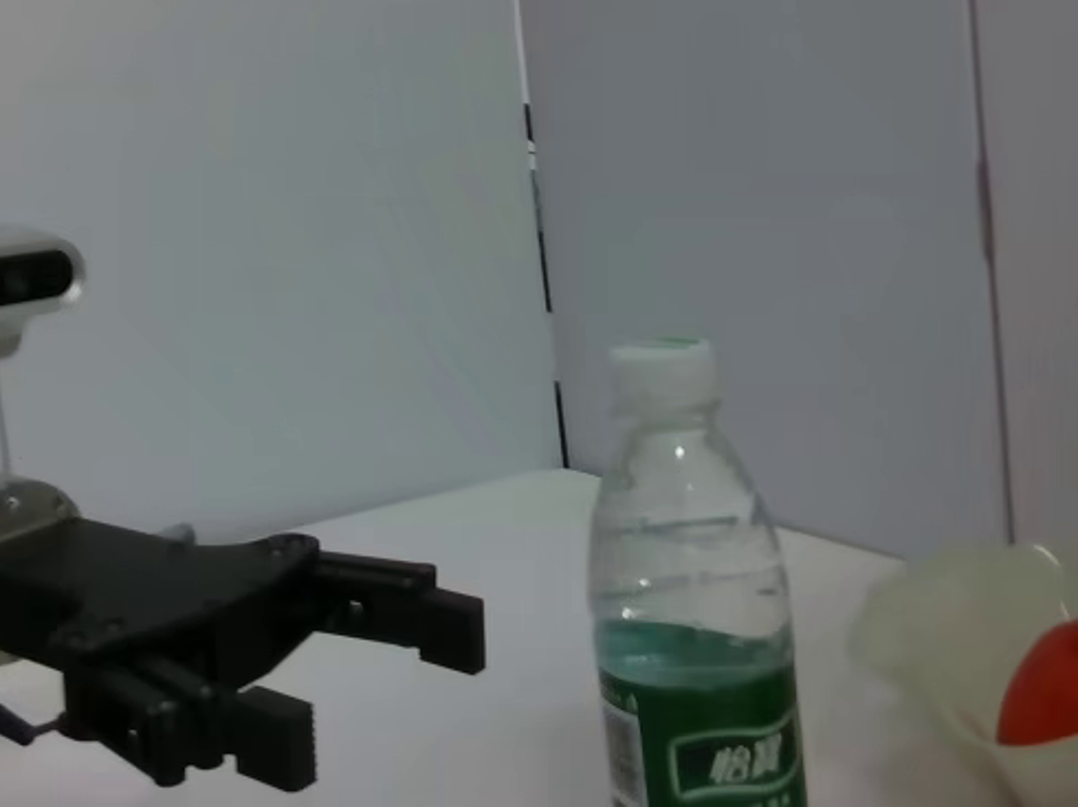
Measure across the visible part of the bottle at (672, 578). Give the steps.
Physical size ≈ 5.7 cm
Edge pixels: (591, 586), (784, 568)
Size in pixels = sqrt((784 - 591)^2 + (586 - 568)^2) = 194 px
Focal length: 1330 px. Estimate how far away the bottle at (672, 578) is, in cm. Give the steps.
Distance from the camera = focal length * physical size / size in pixels = 1330 * 5.7 / 194 = 39.1 cm
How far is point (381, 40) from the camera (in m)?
0.924
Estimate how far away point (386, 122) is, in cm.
92.9
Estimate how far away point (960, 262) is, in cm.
64.7
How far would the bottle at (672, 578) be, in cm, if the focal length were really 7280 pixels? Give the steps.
Distance from the camera = focal length * physical size / size in pixels = 7280 * 5.7 / 194 = 213.9 cm
